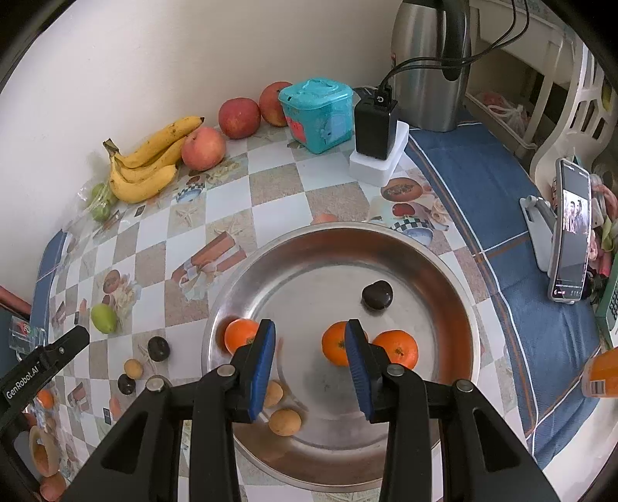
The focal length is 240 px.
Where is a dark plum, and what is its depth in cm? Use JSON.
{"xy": [377, 295], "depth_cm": 19.3}
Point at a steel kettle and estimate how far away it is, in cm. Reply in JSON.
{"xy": [421, 96], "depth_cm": 26.1}
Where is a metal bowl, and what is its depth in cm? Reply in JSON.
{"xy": [436, 269], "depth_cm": 18.0}
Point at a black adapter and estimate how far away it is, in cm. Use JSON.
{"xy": [375, 128], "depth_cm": 20.4}
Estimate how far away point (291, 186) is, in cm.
28.1
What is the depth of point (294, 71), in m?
0.327
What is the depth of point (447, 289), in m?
0.175
